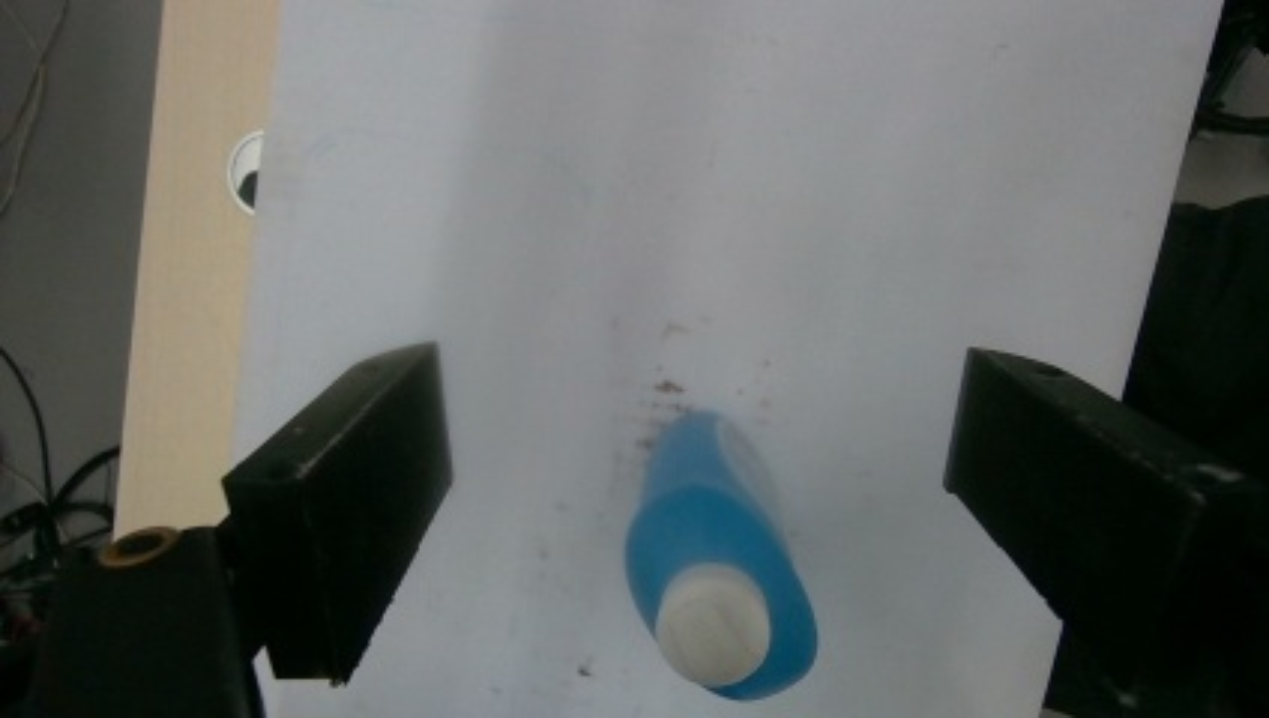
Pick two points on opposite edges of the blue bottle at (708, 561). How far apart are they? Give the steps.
True size ≈ 5.2 cm
Edge pixels: (629, 587), (780, 538)
Size in pixels = √((780 - 629)² + (587 - 538)²) = 159 px
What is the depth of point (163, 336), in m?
0.429
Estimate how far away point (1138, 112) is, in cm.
32.9
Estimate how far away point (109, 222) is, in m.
1.231
